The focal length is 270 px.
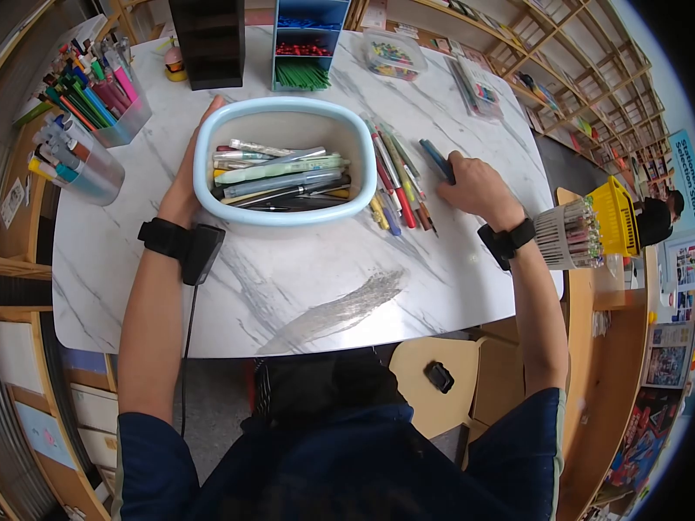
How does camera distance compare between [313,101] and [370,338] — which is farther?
[370,338]

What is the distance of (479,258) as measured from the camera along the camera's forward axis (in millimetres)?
398

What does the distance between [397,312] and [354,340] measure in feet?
0.22

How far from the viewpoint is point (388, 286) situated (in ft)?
1.16

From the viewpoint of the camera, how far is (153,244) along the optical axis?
0.23m

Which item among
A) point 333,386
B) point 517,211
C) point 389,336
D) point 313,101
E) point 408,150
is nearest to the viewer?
point 313,101

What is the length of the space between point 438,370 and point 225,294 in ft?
2.00

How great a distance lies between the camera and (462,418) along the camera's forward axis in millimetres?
725

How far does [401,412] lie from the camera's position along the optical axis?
0.42 metres

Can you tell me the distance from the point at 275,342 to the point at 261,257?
106 mm

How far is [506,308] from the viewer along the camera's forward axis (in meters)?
0.40

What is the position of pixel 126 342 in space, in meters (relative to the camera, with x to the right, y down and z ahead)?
(-0.230, 0.089, 0.201)

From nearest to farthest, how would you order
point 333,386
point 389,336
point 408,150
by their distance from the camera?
point 389,336, point 408,150, point 333,386

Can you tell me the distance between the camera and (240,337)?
29.3 centimetres

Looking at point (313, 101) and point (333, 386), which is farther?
point (333, 386)

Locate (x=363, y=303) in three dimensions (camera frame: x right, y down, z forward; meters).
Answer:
(0.021, 0.055, 0.343)

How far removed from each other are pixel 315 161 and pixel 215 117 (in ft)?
0.36

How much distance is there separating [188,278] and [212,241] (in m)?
0.05

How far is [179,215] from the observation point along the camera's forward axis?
242 millimetres

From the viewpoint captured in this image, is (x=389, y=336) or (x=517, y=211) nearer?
(x=517, y=211)

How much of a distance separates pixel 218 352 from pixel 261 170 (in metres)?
0.22

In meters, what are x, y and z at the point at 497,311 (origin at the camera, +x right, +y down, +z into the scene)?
(0.256, 0.083, 0.397)

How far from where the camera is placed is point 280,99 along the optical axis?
22.0cm
